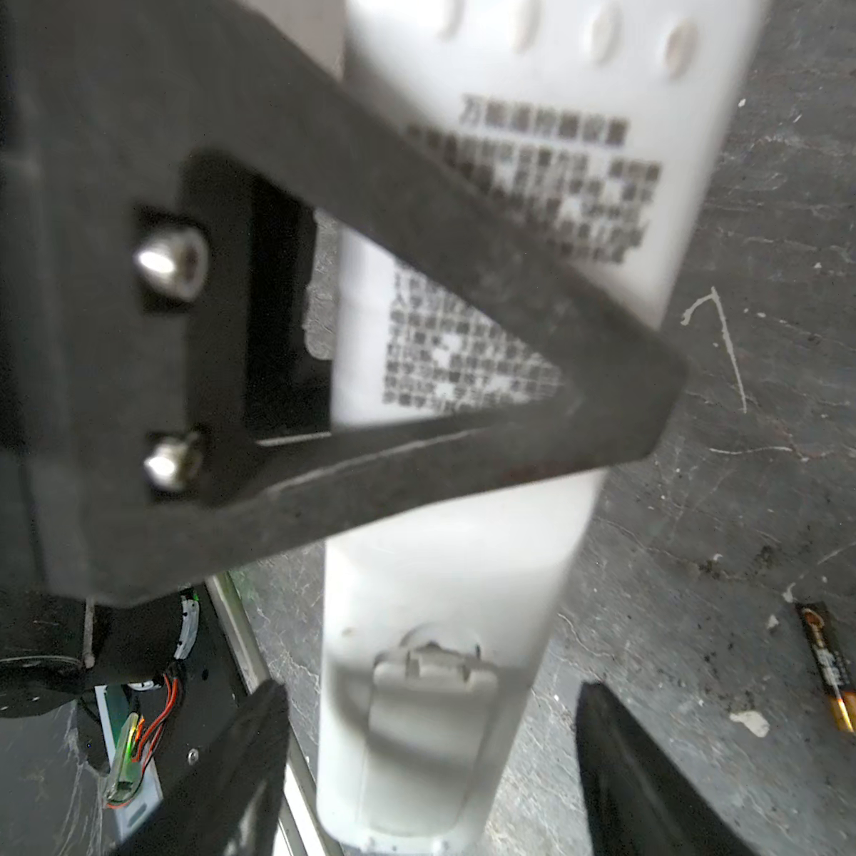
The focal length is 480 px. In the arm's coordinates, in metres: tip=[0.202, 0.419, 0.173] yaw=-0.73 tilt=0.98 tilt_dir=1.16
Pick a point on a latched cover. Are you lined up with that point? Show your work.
Latched cover: pixel (435, 689)
Going straight down, the gripper lands at: (431, 702)
Offset right in the image: about 0.000 m
Offset up in the image: about 0.003 m
Image right, in the arm's axes = (cos(yaw), sin(yaw)) = (cos(-0.73), sin(-0.73)) = (0.745, -0.667)
Image up, in the arm's axes = (-sin(yaw), cos(yaw)) = (0.667, 0.745)
Move = offset right * image right + offset up * image up = 0.000 * (0.745, -0.667) + 0.003 * (0.667, 0.745) = (0.002, 0.002) m
Goal = tip + move = (0.202, 0.419) + (0.002, 0.002) = (0.204, 0.421) m
Distance to move = sqrt(0.002^2 + 0.002^2) = 0.003 m
Lined up (within 0.02 m)? 0.003 < 0.02, so yes
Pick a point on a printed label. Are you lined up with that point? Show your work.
Printed label: pixel (582, 196)
Going straight down, the gripper lands at: (431, 702)
Offset right in the image: about 0.044 m
Offset up in the image: about 0.056 m
Image right, in the arm's axes = (cos(yaw), sin(yaw)) = (cos(-0.73), sin(-0.73)) = (0.745, -0.667)
Image up, in the arm's axes = (-sin(yaw), cos(yaw)) = (0.667, 0.745)
Move = offset right * image right + offset up * image up = 0.044 * (0.745, -0.667) + 0.056 * (0.667, 0.745) = (0.070, 0.012) m
Goal = tip + move = (0.202, 0.419) + (0.070, 0.012) = (0.272, 0.431) m
Distance to move = sqrt(0.070^2 + 0.012^2) = 0.071 m
Lined up (within 0.02 m)? 0.071 >= 0.02, so no
